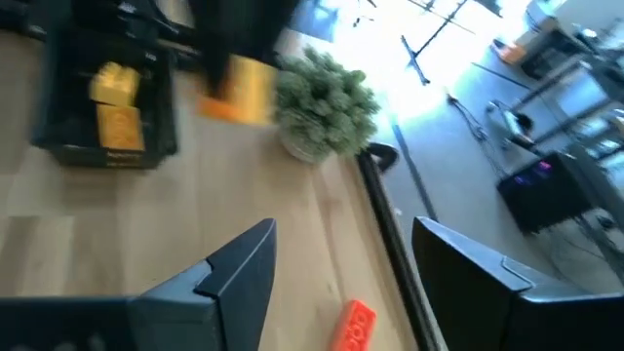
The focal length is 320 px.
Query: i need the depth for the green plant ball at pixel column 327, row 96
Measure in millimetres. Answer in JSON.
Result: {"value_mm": 369}
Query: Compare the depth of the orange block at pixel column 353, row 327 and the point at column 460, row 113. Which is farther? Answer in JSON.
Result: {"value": "point at column 460, row 113"}
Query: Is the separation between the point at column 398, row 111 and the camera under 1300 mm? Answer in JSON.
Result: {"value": false}
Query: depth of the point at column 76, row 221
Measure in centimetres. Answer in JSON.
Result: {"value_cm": 28.4}
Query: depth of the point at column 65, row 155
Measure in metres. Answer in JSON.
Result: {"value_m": 0.278}
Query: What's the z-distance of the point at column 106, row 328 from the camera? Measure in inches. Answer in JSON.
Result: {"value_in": 1.4}
